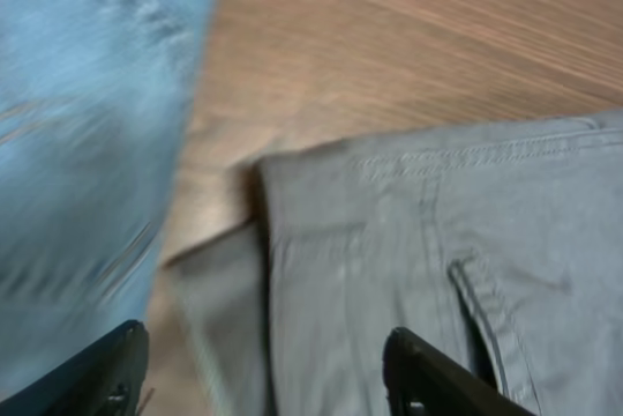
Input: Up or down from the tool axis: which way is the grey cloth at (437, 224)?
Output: For pointing at the grey cloth at (437, 224), the required vertical shift in the tool frame is down.
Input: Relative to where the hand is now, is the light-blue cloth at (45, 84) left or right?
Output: Confirmed: left.
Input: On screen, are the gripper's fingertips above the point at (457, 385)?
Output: Yes.
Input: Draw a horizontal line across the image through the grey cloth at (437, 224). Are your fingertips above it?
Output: No.
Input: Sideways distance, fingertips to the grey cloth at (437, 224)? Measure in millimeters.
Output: For the grey cloth at (437, 224): 93 millimeters to the right.
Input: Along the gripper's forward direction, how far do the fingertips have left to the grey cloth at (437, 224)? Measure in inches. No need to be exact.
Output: About 4 inches along the axis.
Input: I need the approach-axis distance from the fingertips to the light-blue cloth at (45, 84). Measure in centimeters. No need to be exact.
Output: 7 centimeters forward.
